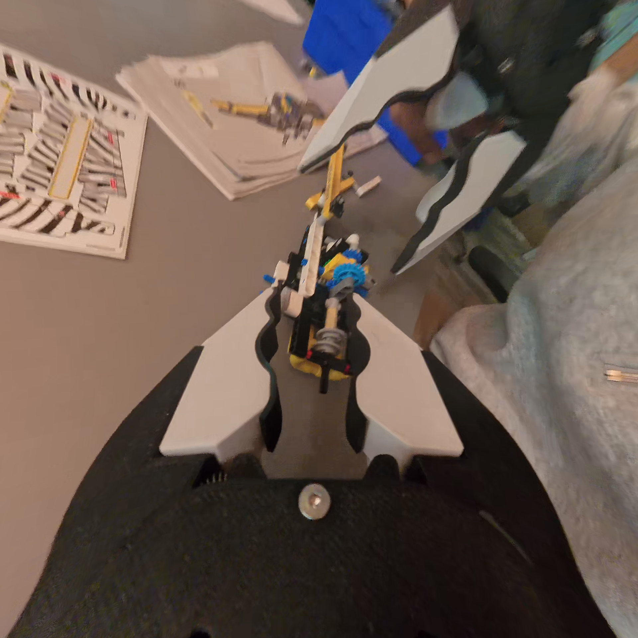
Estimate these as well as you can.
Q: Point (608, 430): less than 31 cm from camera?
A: Yes.
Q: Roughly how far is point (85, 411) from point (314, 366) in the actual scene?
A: About 11.2 cm.
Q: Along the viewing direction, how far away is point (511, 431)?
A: About 20.1 cm.
